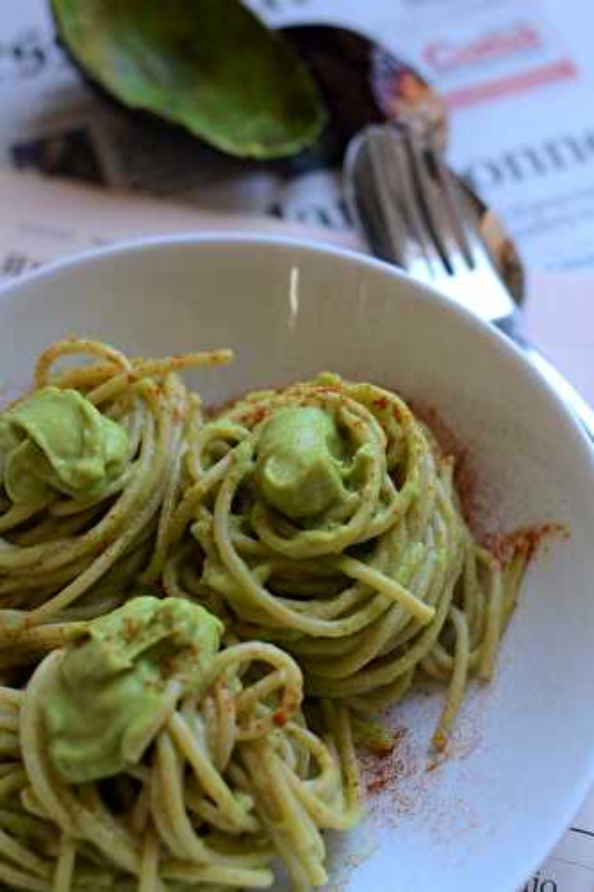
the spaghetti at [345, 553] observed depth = 42.5 centimetres
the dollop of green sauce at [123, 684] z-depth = 37.3 centimetres
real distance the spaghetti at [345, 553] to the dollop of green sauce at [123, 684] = 7.6 centimetres
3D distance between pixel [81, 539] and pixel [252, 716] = 6.7 centimetres
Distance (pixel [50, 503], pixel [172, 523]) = 3.0 centimetres
